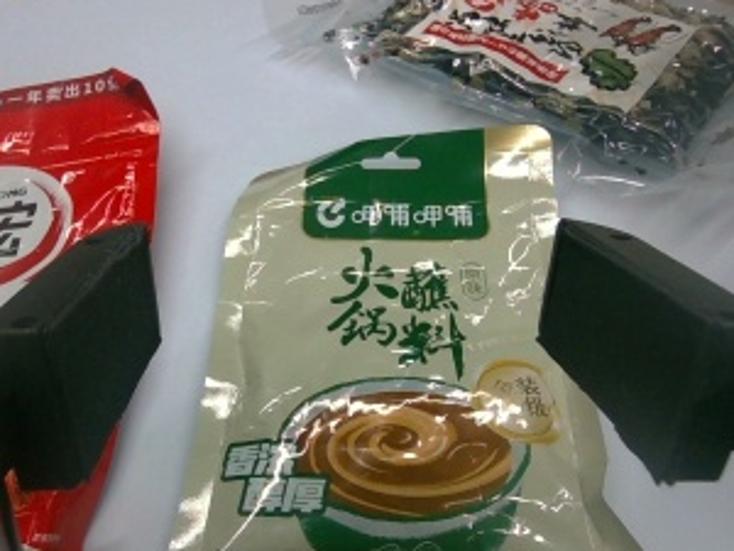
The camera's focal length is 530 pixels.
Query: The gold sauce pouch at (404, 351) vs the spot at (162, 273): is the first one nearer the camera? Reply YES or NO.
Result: YES
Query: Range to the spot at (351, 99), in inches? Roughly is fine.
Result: 11
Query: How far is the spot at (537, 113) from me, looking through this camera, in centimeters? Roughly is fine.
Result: 25
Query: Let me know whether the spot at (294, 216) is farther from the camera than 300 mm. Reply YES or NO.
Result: NO
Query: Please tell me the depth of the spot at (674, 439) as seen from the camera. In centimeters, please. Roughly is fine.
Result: 8
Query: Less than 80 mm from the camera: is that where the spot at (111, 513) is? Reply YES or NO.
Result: NO
